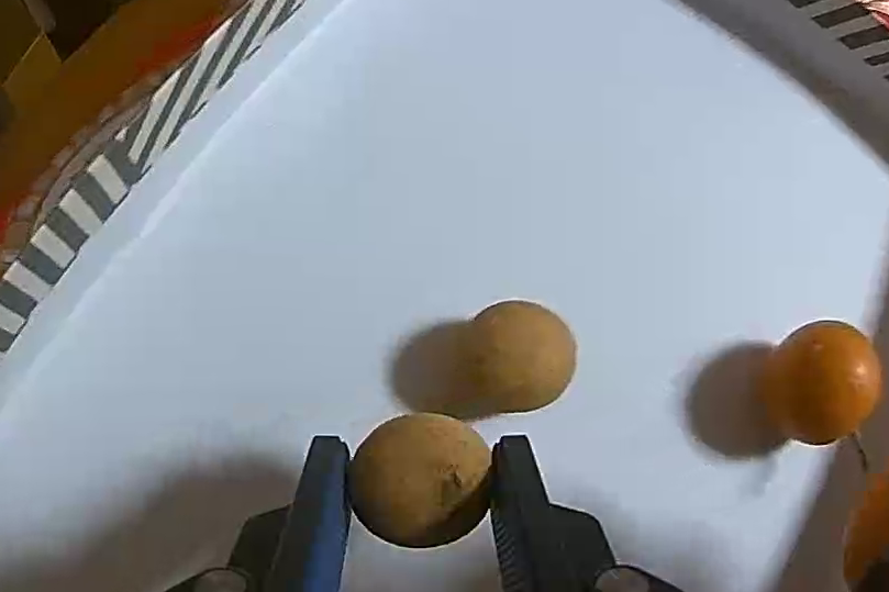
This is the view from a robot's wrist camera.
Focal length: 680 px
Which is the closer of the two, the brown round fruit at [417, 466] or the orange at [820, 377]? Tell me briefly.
the brown round fruit

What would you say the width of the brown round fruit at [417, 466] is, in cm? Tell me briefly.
My estimate is 2.2 cm.

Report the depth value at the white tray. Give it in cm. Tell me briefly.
It's 19.4 cm away.

